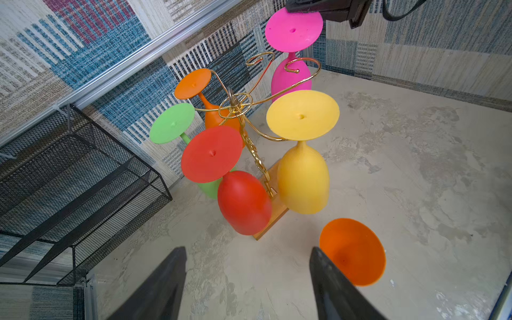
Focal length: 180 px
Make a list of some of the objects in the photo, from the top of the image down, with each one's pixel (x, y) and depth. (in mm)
orange cup: [192, 85]; 324 mm
yellow plastic goblet: [301, 116]; 202 mm
orange cup: [356, 251]; 303 mm

